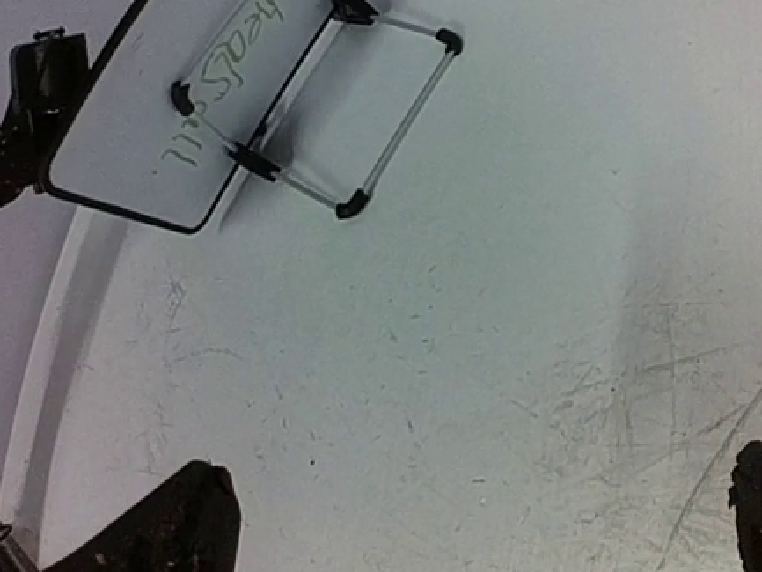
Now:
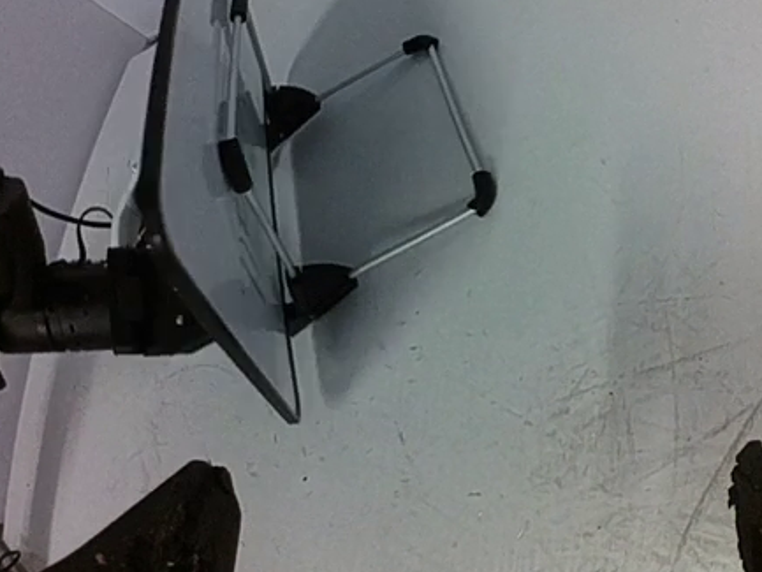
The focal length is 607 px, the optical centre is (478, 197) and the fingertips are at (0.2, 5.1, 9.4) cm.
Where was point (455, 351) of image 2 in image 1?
[465, 345]
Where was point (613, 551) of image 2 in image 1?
[609, 538]
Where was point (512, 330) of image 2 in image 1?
[522, 327]
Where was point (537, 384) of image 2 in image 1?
[543, 379]
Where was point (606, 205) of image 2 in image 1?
[615, 212]
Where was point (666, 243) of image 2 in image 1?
[670, 251]
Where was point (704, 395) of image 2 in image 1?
[700, 394]
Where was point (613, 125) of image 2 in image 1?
[625, 138]
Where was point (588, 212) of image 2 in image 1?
[598, 218]
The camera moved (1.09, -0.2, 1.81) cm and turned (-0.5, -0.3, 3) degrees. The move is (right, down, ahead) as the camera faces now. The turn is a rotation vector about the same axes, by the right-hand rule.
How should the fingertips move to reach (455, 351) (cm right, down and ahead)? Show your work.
Match in image 1: (465, 345)
Lens distortion: small
Without the rotation = (465, 345) rotated by (0.5, 0.3, -3) degrees = (476, 340)
Disparity in x = 476 - 455 = 21 px
Pixels from centre = 476 - 478 = -2 px
Depth = (focal length * move right - pixels from centre * move ahead) / disparity = (607 * 1.09 - (-2) * 1.81) / 21 = (661.63 - (-3.62)) / 21 = 665.25 / 21 = 31.7 cm
Right of the camera ~ -1.2 cm
Down from the camera ~ 8.2 cm
Offset = (right, down, depth) - fingertips = (-1.2, 8.2, 31.7) - (0.2, 5.1, 9.4) = (-1.4, 3.1, 22.3) cm
Between the fingers? no
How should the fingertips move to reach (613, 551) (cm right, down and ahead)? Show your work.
Match in image 1: (609, 538)
Lens distortion: too large to triangulate
Estimated depth ~ 23.0 cm
Right of the camera ~ 5.9 cm
Down from the camera ~ 15.5 cm
Offset = (right, down, depth) - fingertips = (5.9, 15.5, 23.0) - (0.2, 5.1, 9.4) = (5.7, 10.4, 13.6) cm
Between the fingers? no
